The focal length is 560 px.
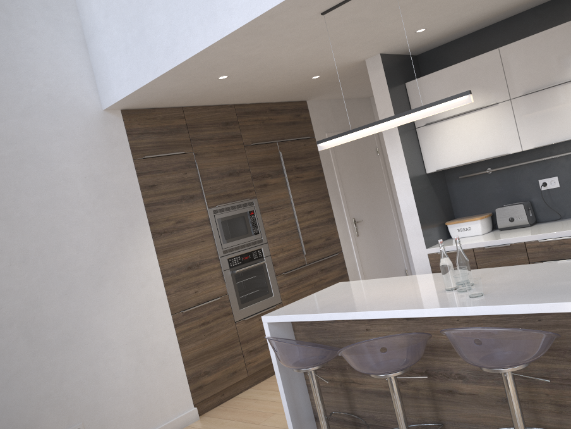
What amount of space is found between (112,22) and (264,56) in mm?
1122

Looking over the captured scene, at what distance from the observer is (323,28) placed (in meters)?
3.53

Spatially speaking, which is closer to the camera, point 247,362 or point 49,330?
point 49,330

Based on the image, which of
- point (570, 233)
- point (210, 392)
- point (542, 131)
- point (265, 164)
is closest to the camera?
point (570, 233)

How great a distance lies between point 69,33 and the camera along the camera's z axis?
4144 millimetres

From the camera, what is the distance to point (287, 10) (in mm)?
3040

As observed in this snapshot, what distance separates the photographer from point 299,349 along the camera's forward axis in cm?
298

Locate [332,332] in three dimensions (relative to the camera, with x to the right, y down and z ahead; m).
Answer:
(0.28, 0.70, 3.33)

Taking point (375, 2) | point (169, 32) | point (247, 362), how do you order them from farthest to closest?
point (247, 362), point (169, 32), point (375, 2)

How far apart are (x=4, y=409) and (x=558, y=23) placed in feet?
15.3

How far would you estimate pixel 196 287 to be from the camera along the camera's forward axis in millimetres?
4583

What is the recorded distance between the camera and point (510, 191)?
469 centimetres

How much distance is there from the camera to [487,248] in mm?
4261

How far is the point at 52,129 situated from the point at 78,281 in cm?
108

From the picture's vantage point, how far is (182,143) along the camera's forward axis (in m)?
4.72

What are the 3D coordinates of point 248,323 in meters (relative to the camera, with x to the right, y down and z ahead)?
(-0.33, 0.95, 4.92)

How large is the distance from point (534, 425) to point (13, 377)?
2996 millimetres

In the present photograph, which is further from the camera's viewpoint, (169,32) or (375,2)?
(169,32)

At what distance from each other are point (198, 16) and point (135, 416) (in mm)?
2782

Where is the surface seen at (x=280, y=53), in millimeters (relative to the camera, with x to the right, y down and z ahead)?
(-37, -1108, 3867)

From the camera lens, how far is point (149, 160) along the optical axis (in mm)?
4459

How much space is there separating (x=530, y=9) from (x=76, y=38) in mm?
3459

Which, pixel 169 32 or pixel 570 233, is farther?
pixel 570 233
